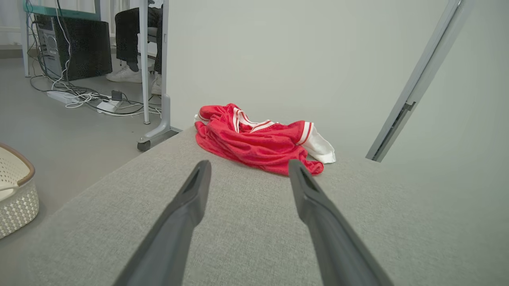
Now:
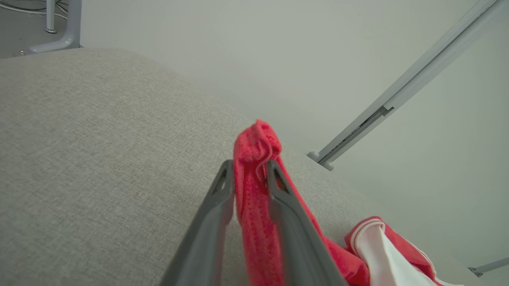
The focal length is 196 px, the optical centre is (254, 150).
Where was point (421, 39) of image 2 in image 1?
[414, 46]
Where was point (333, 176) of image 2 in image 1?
[374, 159]
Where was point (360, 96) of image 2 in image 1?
[383, 101]
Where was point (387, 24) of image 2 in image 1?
[383, 46]
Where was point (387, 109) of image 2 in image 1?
[410, 105]
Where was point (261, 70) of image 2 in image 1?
[298, 106]
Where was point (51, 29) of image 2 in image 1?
[147, 121]
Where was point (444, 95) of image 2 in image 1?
[456, 78]
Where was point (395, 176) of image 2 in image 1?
[447, 160]
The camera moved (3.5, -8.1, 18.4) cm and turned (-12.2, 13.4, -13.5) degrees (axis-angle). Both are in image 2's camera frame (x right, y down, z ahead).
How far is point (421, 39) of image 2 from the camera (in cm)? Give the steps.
Same point in image 1: (414, 46)
Lens distortion: too large to triangulate
Depth ≈ 48.7 cm
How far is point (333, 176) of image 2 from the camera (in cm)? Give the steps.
Same point in image 1: (374, 159)
Lens distortion: small
Corrected for the turn = (374, 159) rotated by (12.2, -13.4, 13.5) degrees = (318, 138)
Disparity in y = 138 − 176 = -38 px
Pixels from centre = 138 − 150 = -12 px
Depth = (focal length × move down − pixels from centre × move ahead) / disparity = (196 × (-8.1) − (-12) × 18.4) / (-38) = (-1587.6 − (-220.8)) / (-38) = -1366.8 / (-38) = 36.0 cm
